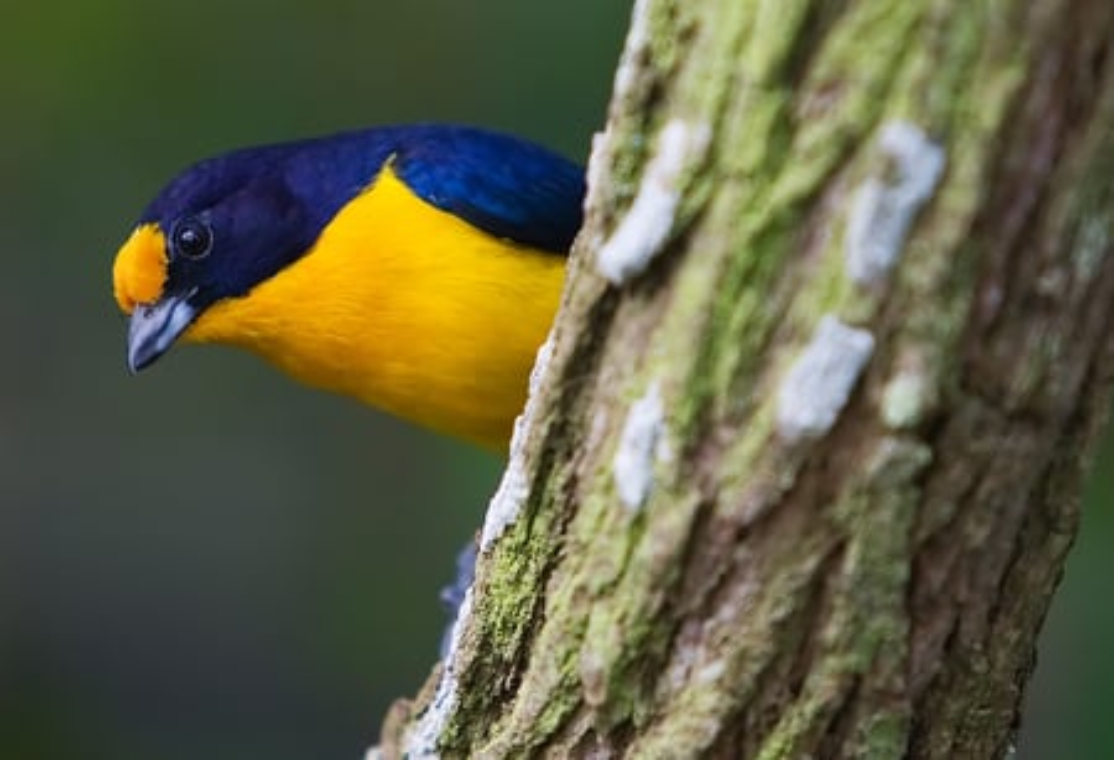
Question: What's the distance to the spot at pixel <491, 196> from the camera position?
Answer: Looks like 38.1cm.

Question: What's the depth to the spot at pixel <887, 293>?
Answer: It's 25.2cm away.

Question: Depth estimate for the euphonia bird at <367, 268>, please.
Answer: About 37.5cm.

Question: How far off is the spot at pixel <785, 461> from whoever took this picture?
Answer: It's 25.9cm away.

Question: Can you tell how far the spot at pixel <756, 90> is from the camera?
Answer: It's roughly 25.3cm from the lens.

Question: Let me check the distance from the spot at pixel <887, 293> to the euphonia bird at <367, 268>.
Answer: roughly 13.5cm

Question: Length of the straight line joining the spot at pixel <491, 196> and the spot at pixel <756, 90>?
Answer: It's about 13.0cm.

